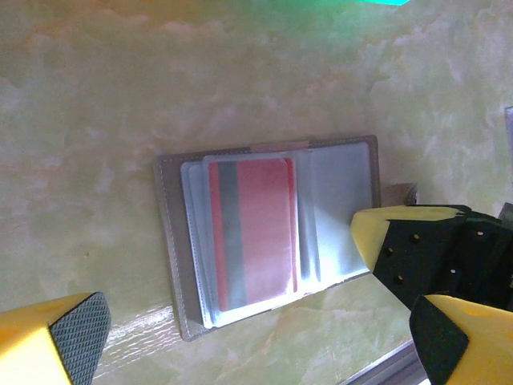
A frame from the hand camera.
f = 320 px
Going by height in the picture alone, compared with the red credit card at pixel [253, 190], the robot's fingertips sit lower.
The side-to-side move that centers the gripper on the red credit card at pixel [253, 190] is 0.5 cm to the left.
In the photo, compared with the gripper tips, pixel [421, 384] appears lower.
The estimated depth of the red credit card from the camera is 18.6 cm.
